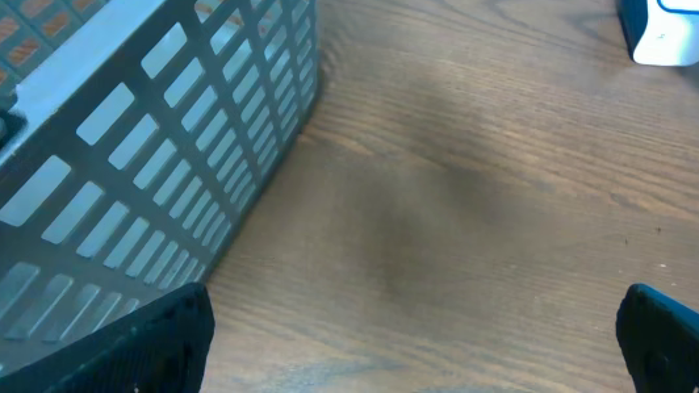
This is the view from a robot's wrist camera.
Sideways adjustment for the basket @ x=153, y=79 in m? Left 0.112 metres
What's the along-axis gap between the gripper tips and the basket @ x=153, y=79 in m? 0.109 metres
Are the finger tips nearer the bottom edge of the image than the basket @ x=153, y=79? Yes
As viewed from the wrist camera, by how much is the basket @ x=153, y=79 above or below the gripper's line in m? Up 0.021 metres
